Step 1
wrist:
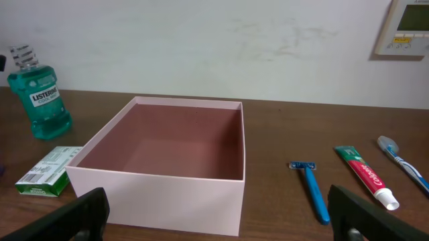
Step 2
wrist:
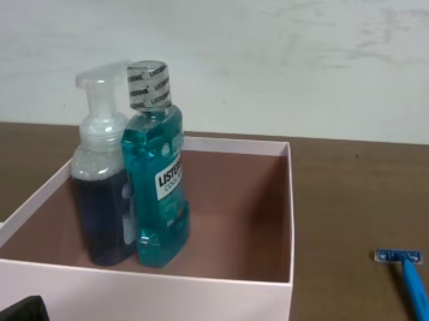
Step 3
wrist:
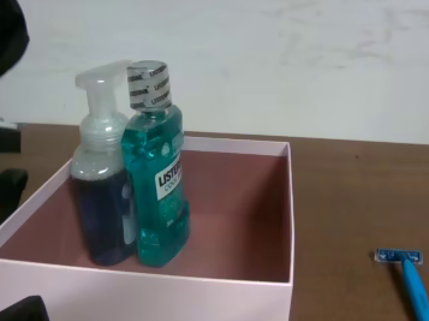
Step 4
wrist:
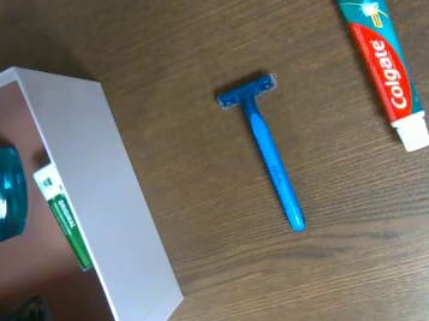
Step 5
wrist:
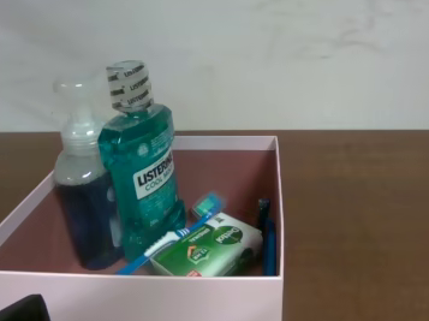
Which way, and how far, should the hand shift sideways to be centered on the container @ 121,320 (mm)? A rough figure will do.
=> left 70 mm
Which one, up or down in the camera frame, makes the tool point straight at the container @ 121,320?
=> down
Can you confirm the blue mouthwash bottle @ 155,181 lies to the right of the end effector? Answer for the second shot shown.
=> no
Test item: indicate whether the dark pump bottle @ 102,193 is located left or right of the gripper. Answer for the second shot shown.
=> left
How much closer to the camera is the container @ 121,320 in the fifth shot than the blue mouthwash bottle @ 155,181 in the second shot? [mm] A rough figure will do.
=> 78 mm
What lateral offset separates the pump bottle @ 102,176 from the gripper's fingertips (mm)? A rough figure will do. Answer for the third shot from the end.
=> left 109 mm
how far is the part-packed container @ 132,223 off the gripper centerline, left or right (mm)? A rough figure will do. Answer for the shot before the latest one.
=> left 78 mm
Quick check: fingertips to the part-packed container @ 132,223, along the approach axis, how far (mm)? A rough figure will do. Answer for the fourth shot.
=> about 174 mm
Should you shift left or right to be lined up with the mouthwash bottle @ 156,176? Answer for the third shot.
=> left
